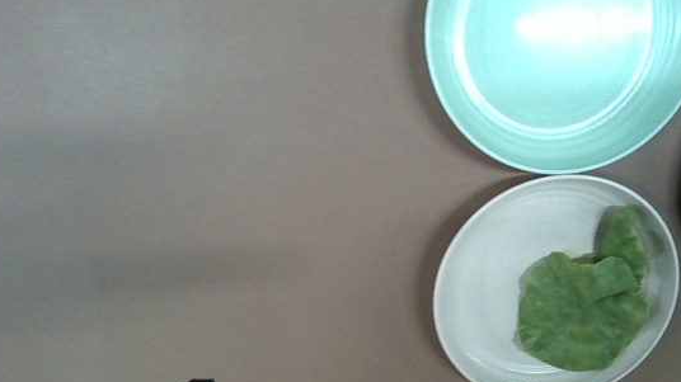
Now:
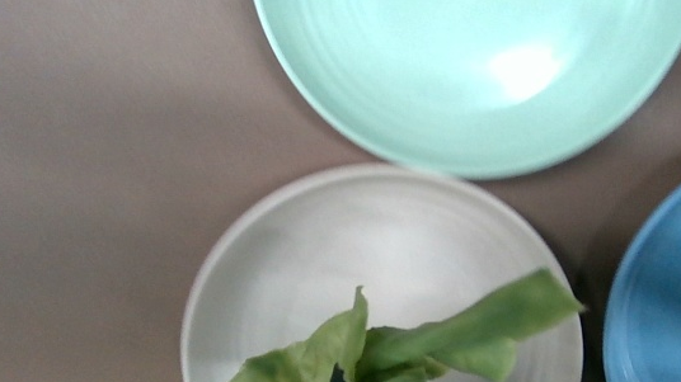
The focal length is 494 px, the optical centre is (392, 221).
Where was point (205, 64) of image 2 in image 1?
[414, 148]
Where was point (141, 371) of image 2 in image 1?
[427, 344]
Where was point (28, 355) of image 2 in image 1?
[357, 359]
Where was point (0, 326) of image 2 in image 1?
[336, 348]
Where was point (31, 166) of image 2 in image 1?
[327, 248]
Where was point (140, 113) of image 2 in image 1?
[383, 192]
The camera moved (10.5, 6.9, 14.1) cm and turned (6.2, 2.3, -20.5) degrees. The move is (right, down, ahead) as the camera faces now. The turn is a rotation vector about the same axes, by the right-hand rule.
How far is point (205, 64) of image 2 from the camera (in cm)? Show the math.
In image 1: (414, 148)
Lens distortion: small
Without the rotation = (414, 148) rotated by (-6.2, -2.3, 20.5) degrees = (409, 210)
Shift in x = 409 − 205 = 204 px
Pixels from centre = 409 − 392 = 17 px
Depth = (focal length × move right − pixels from centre × move ahead) / shift = (494 × 10.5 − 17 × 14.1) / 204 = (5187 − 239.7) / 204 = 4947.3 / 204 = 24.3 cm
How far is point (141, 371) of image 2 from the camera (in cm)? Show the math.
In image 1: (427, 344)
Lens distortion: small
Without the rotation = (427, 344) rotated by (-6.2, -2.3, 20.5) degrees = (352, 403)
Shift in x = 352 − 141 = 211 px
Pixels from centre = 352 − 392 = -40 px
Depth = (focal length × move right − pixels from centre × move ahead) / shift = (494 × 10.5 − (-40) × 14.1) / 211 = (5187 − (-564)) / 211 = 5751 / 211 = 27.3 cm
